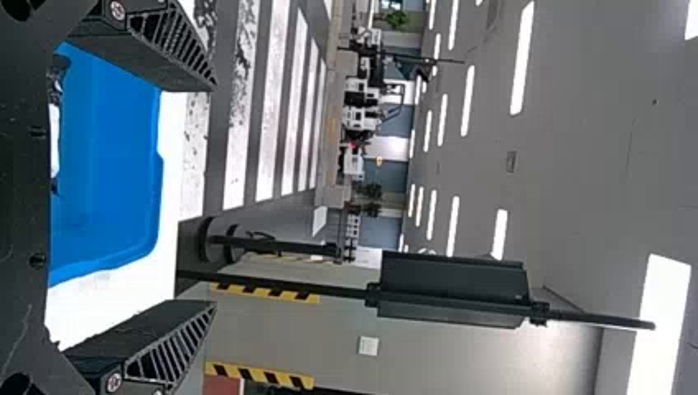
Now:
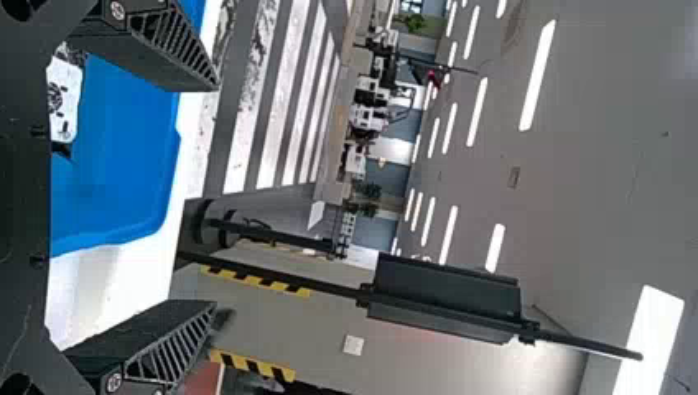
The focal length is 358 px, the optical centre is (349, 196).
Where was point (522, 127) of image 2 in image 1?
[513, 111]
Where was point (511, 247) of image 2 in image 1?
[515, 232]
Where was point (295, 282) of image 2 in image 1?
[303, 289]
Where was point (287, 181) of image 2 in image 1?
[286, 191]
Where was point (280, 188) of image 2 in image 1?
[280, 198]
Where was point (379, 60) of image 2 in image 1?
[365, 60]
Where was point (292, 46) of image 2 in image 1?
[276, 57]
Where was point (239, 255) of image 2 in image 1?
[246, 269]
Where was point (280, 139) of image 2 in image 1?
[275, 149]
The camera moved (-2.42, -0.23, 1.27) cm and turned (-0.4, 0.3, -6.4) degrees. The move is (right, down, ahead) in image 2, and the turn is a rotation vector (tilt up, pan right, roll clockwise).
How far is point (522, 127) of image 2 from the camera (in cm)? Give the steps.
In image 1: (513, 111)
Lens distortion: small
Without the rotation = (513, 111) rotated by (0.4, -0.3, 6.4) degrees = (520, 127)
Disparity in x = 520 − 522 = -2 px, too small to triangulate
Estimated depth ≈ 426.2 cm
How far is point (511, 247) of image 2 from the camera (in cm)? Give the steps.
In image 1: (515, 232)
Lens distortion: small
Without the rotation = (515, 232) rotated by (0.4, -0.3, 6.4) degrees = (508, 248)
Disparity in x = 508 − 511 = -3 px, too small to triangulate
Estimated depth ≈ 391.3 cm
